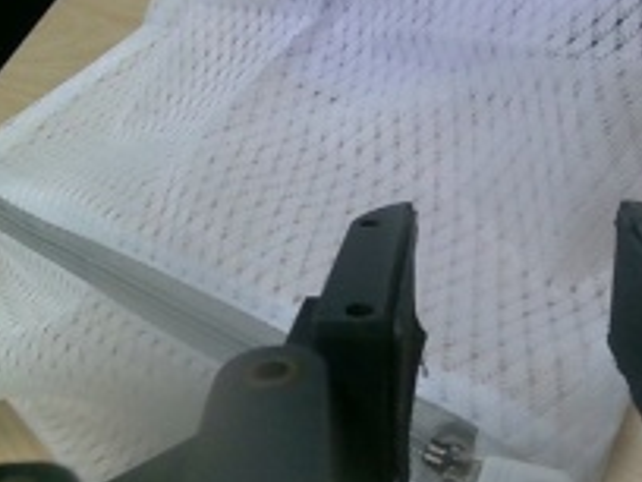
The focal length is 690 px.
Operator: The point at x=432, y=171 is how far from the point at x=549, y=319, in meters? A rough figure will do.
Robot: 0.06 m or so.
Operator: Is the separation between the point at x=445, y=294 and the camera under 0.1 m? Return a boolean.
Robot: False
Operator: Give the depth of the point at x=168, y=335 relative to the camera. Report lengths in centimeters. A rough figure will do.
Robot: The point at x=168, y=335 sits about 21 cm away.
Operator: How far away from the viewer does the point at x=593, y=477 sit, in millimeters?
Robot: Approximately 144 mm.
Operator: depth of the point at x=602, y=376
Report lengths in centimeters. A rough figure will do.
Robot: Estimated at 15 cm.
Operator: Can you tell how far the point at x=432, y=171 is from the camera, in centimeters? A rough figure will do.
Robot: It's roughly 20 cm from the lens.
